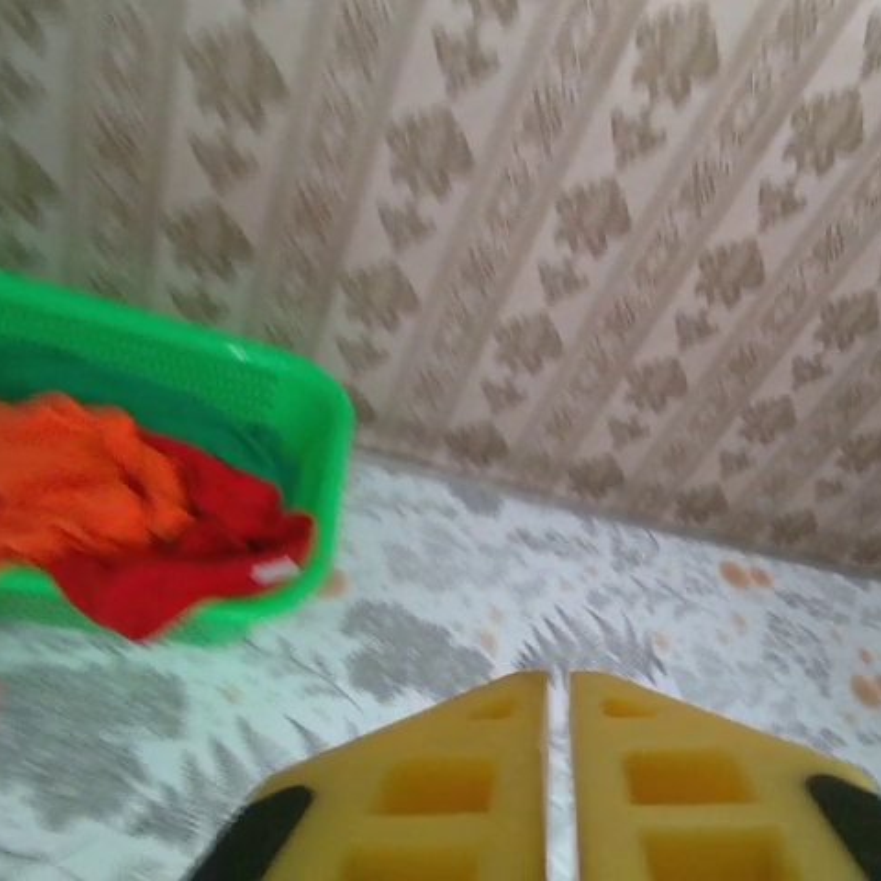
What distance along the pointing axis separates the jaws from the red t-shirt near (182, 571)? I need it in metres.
Approx. 0.265 metres.
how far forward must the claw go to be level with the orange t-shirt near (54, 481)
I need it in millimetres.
Around 279 millimetres forward.
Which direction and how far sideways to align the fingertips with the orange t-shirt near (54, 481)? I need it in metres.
Just about 0.280 metres to the left.
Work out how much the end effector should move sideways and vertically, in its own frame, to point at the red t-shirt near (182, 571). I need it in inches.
Shift 8.3 inches to the left and 6.9 inches down.
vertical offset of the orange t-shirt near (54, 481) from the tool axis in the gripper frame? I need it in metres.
Move the gripper 0.123 metres down.
